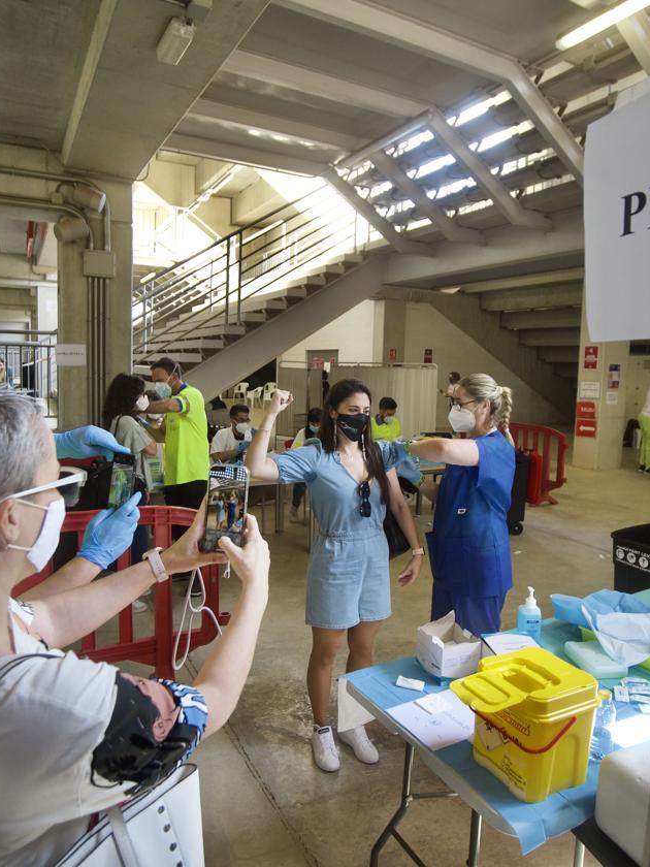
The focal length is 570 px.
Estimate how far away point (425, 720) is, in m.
1.768
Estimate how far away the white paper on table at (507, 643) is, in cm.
196.3
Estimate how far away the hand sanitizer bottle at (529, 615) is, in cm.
210.7
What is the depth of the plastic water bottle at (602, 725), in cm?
167.2
